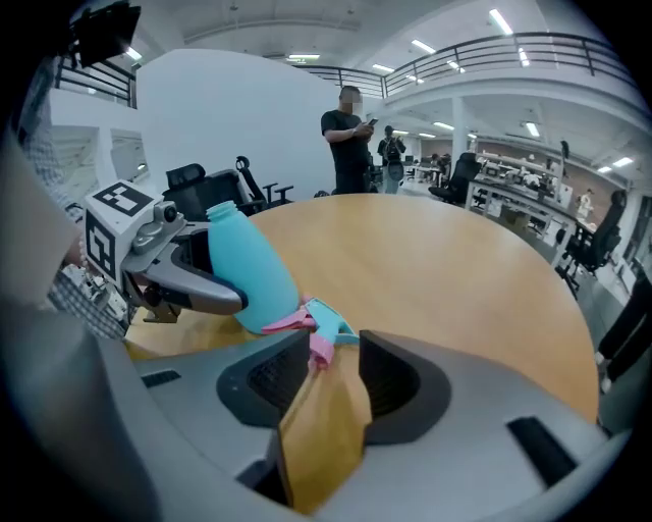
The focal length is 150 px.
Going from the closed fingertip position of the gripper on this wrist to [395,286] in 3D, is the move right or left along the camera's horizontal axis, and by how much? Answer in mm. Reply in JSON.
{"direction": "right", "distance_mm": 98}

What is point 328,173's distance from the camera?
2.80 meters

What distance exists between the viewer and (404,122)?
3708mm

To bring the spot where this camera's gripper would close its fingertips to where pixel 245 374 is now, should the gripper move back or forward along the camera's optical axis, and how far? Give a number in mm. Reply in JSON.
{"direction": "back", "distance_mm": 57}

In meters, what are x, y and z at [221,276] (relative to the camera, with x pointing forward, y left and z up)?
(0.119, 0.094, -0.017)

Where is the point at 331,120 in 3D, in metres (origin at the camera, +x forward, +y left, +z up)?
(1.096, -0.025, 1.212)

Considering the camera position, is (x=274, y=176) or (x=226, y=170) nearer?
(x=226, y=170)

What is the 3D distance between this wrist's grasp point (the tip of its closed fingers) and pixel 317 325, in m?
0.04

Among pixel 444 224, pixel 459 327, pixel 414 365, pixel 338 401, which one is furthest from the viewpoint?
pixel 444 224

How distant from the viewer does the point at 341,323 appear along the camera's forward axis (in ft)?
0.48

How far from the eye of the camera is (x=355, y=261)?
10.16 inches

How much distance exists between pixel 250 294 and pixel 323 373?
0.10 meters

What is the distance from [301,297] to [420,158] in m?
6.50

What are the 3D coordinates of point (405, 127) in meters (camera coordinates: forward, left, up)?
(3.848, -2.540, 4.273)

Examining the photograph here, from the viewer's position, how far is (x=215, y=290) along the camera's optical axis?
0.340ft

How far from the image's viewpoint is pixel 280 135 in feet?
6.93

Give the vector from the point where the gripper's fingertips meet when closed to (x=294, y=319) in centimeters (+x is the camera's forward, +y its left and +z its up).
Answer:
(4.2, 2.7, -1.0)

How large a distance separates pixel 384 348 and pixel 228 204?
149 mm

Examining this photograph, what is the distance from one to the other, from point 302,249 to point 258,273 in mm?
190

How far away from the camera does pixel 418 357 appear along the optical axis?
0.06 meters

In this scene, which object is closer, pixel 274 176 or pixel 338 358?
pixel 338 358

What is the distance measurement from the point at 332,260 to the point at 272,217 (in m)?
0.39

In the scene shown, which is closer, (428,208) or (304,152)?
(428,208)

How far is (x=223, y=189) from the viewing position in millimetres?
1573

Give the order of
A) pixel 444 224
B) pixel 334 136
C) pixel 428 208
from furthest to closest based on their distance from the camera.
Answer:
pixel 334 136 > pixel 428 208 > pixel 444 224

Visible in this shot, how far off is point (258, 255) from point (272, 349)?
0.08 metres

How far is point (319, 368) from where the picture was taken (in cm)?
12.7
